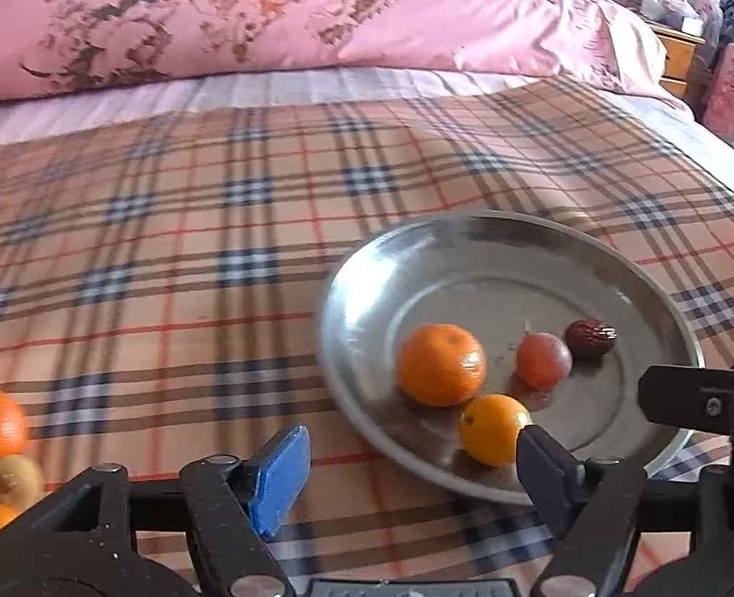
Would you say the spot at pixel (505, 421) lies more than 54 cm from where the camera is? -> no
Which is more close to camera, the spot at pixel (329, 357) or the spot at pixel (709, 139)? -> spot at pixel (329, 357)
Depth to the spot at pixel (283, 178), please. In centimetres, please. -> 42.4
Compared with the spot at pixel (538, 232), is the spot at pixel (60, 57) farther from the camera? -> yes
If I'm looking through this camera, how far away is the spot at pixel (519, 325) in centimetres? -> 30.5
